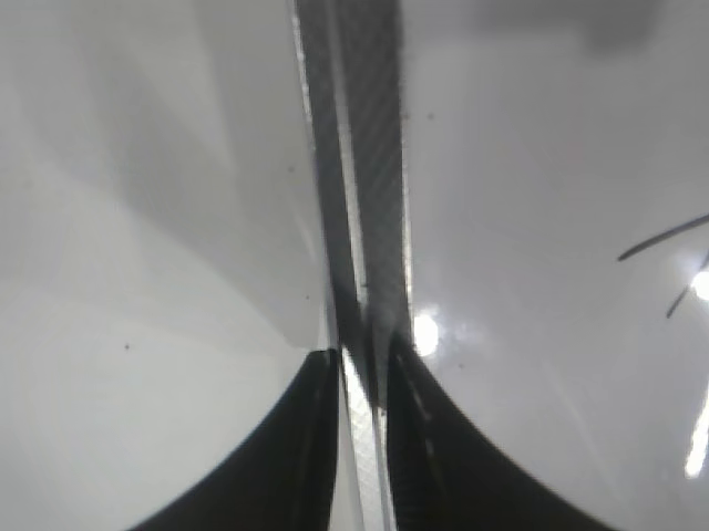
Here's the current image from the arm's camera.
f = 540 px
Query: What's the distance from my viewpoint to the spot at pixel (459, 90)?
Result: 9.4 centimeters
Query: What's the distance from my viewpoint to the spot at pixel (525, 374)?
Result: 13.0 centimeters
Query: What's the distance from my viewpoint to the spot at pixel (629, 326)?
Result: 12.5 centimeters
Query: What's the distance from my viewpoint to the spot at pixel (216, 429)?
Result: 13.3 centimeters
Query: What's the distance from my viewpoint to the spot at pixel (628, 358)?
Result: 13.1 centimeters
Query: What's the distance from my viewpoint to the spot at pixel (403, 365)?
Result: 10.7 centimeters
